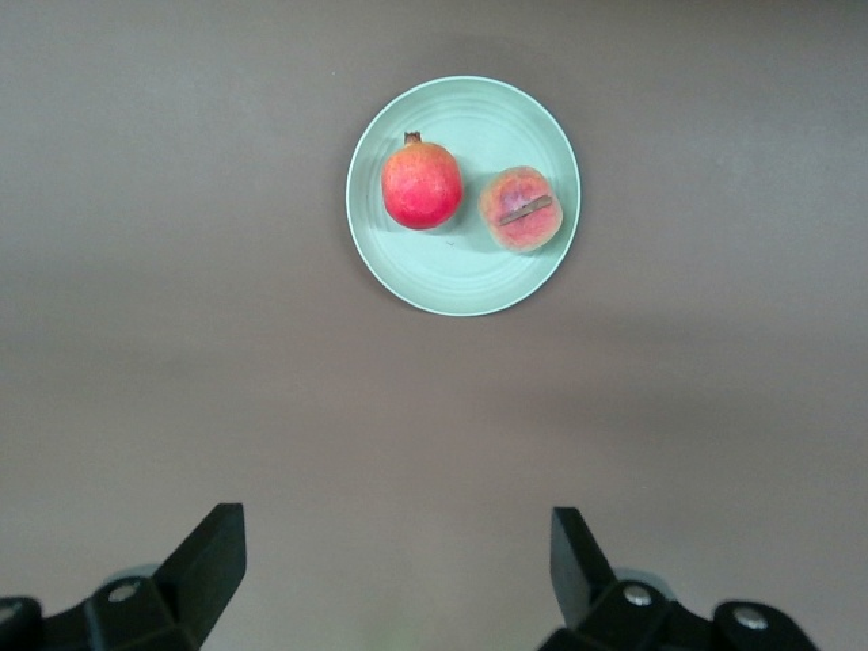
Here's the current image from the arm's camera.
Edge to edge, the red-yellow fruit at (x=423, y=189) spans 2.9 inches.
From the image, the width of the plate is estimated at 9.0 inches.
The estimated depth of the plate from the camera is 21.3 inches.
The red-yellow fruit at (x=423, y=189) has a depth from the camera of 18.2 inches.
